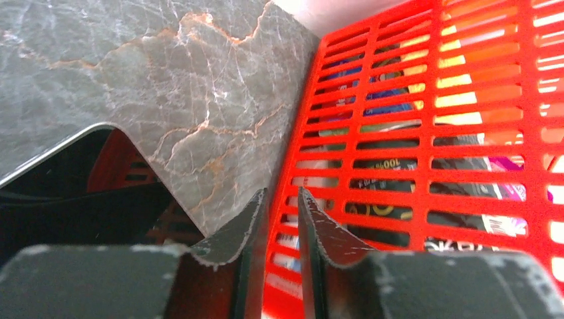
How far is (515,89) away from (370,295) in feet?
0.607

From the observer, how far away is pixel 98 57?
127 millimetres

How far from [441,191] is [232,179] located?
0.131 meters

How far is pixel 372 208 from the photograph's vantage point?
17.8 cm

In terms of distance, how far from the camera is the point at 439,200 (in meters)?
0.153

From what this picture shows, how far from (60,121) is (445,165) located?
19.6 centimetres

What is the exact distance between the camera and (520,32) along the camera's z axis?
166 mm

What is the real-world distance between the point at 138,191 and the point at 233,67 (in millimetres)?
104

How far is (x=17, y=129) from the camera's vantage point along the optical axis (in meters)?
0.105

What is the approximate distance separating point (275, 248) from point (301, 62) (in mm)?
174

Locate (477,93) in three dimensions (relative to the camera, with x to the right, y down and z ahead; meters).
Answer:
(0.114, -0.040, 0.170)

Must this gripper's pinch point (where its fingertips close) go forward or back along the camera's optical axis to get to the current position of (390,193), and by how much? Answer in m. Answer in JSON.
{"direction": "forward", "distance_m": 0.021}

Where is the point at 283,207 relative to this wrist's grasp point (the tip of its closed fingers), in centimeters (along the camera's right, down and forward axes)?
(0.0, 1.7, 6.7)

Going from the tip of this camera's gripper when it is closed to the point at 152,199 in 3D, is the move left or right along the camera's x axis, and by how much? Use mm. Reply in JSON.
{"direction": "left", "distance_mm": 68}

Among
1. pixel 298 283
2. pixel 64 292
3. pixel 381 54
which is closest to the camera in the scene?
pixel 64 292

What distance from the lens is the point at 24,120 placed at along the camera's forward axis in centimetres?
10.6

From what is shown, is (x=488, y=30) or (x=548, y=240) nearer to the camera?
(x=548, y=240)

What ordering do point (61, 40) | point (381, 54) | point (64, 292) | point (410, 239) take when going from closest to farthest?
1. point (64, 292)
2. point (61, 40)
3. point (410, 239)
4. point (381, 54)

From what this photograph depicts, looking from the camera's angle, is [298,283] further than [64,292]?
Yes

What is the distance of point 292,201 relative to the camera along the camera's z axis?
21.8cm

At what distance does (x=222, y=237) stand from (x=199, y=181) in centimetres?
9.8

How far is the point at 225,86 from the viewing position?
0.192 metres

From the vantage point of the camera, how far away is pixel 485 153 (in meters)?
0.153

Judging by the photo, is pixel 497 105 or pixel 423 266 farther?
pixel 497 105

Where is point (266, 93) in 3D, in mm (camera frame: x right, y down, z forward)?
(-16, -53, 230)

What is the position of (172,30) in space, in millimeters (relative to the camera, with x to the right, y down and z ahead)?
(-63, -72, 158)

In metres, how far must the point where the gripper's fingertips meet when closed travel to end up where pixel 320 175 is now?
0.064
